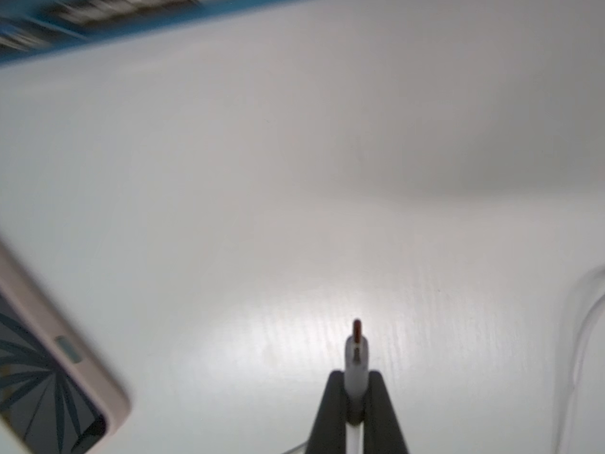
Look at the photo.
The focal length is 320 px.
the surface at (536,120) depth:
13 centimetres
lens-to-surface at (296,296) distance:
18 centimetres
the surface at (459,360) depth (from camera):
16 centimetres
